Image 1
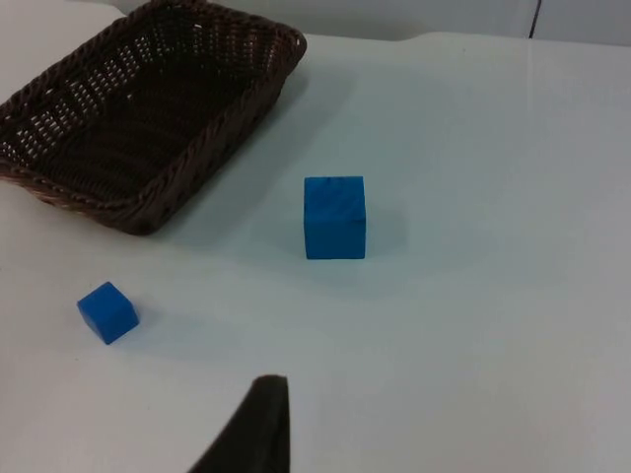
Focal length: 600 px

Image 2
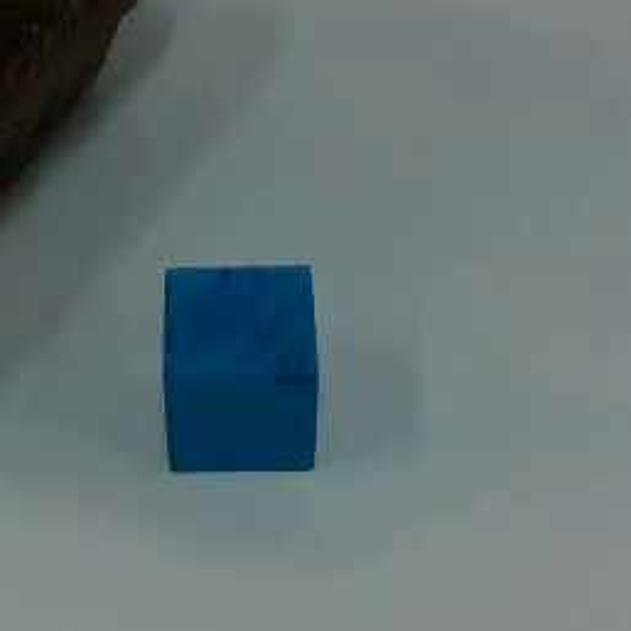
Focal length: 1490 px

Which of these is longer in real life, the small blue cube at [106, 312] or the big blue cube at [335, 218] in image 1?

big blue cube

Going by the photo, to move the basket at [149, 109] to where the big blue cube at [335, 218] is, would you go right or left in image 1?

right

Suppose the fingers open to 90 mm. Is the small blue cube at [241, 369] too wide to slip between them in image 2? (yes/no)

no

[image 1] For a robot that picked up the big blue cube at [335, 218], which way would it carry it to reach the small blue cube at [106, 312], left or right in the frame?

left

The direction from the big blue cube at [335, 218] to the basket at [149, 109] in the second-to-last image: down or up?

up

